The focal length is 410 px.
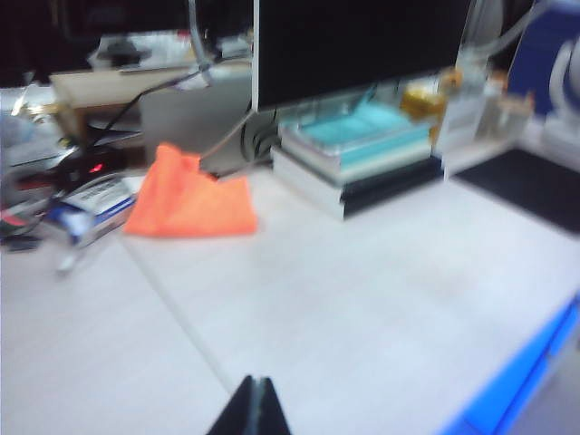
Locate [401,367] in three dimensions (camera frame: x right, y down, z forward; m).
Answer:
(0.117, 0.168, 0.467)

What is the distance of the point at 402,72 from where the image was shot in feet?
2.563

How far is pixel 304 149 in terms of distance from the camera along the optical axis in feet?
2.513

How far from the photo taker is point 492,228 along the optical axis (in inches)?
28.80

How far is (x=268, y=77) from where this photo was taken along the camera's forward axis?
1.948 ft

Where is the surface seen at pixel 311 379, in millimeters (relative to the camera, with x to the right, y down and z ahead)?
(15, 173, 445)

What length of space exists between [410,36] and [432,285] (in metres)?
0.452

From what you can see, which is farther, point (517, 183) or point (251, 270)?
point (517, 183)

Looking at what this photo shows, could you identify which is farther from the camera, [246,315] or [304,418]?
[246,315]

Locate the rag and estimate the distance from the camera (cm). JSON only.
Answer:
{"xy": [191, 200], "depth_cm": 67.4}

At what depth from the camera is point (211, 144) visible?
79.9 cm

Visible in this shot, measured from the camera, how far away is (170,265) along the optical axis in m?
0.581

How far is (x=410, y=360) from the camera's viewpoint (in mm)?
477

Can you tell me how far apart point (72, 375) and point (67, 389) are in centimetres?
1.6

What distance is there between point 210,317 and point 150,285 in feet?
0.328

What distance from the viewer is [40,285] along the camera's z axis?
1.737ft

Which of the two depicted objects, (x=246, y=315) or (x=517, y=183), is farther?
(x=517, y=183)

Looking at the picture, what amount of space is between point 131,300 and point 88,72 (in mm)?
556
